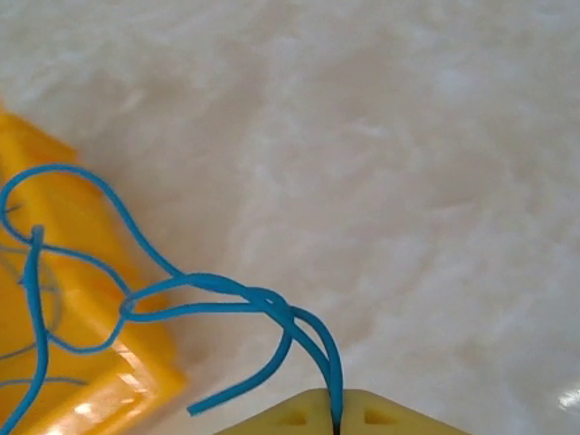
Operator: Tell which is farther away: the spot at pixel 356,61 or the spot at pixel 402,353.
Robot: the spot at pixel 356,61
Operator: Tell which is farther away: the spot at pixel 534,121 or the spot at pixel 252,178.
Robot: the spot at pixel 252,178
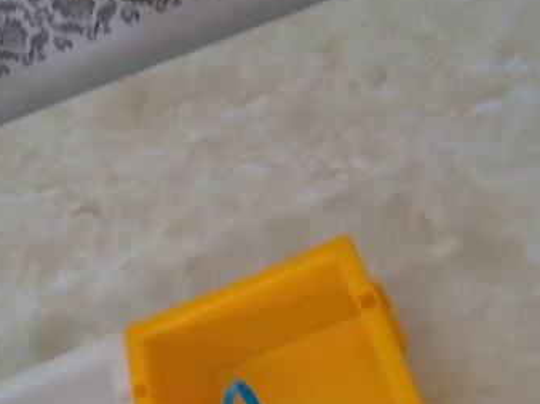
Operator: Tell which is farther away: the spot at pixel 539,79 or the spot at pixel 0,176.
Robot: the spot at pixel 0,176
Operator: Tell which is farther away: the spot at pixel 414,208 or the spot at pixel 39,272.
Robot: the spot at pixel 39,272
